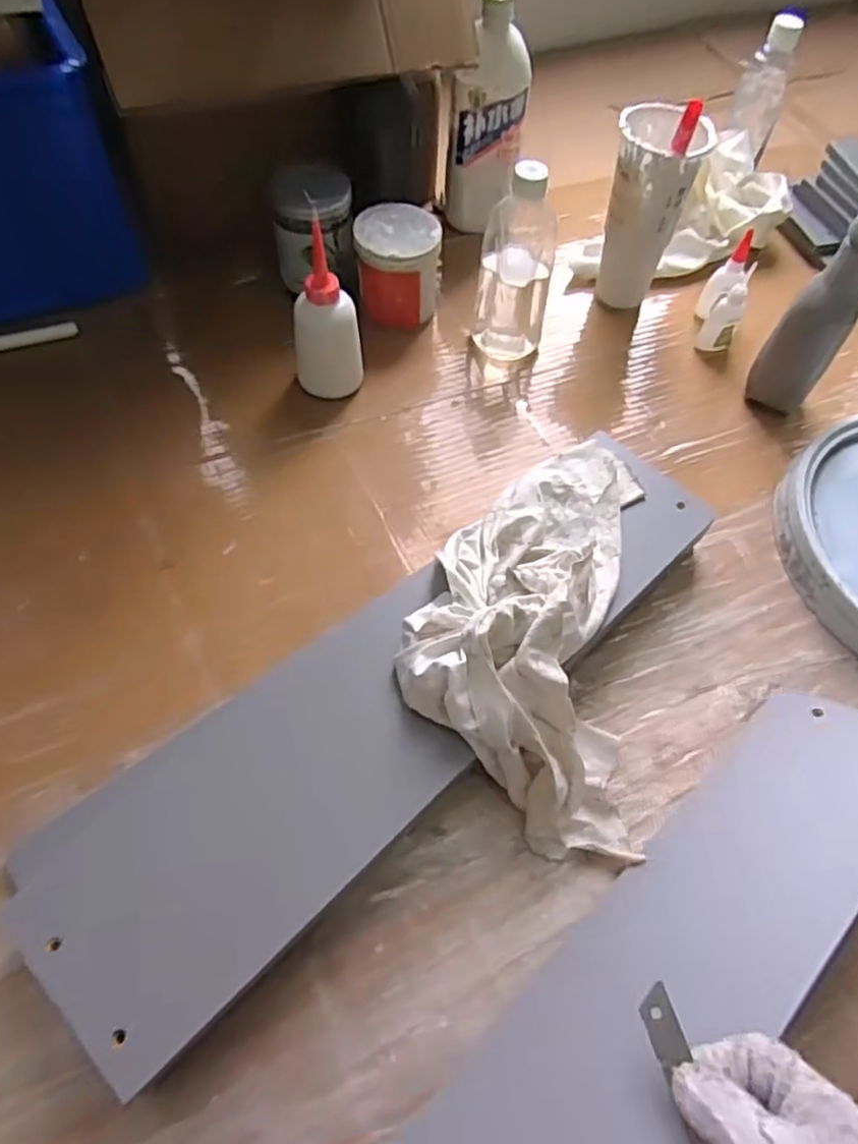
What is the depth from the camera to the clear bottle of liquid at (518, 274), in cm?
68.6
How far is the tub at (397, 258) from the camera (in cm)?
72.5
